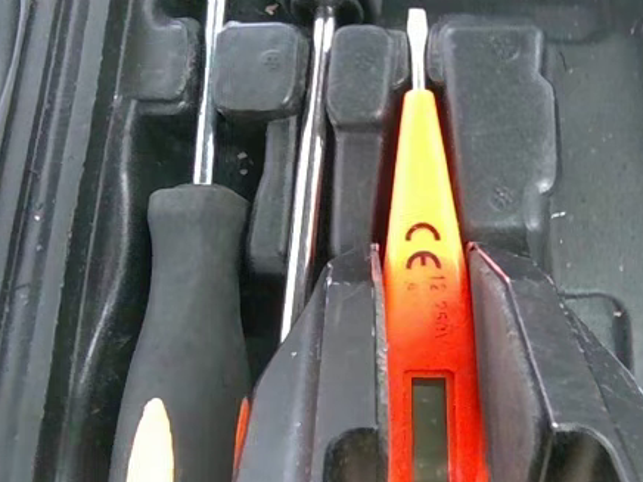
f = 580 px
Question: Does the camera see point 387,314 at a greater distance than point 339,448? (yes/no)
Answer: Yes.

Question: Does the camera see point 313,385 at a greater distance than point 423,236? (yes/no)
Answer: No.

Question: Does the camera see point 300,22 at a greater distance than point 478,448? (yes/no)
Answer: Yes.

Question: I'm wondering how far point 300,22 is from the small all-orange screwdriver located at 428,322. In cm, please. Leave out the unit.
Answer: 7.0

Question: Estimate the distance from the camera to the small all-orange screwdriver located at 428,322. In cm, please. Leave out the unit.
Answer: 9.4

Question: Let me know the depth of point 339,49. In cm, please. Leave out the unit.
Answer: 11.2

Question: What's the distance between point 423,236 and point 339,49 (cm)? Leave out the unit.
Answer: 4.1

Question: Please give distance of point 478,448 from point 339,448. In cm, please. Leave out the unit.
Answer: 3.7

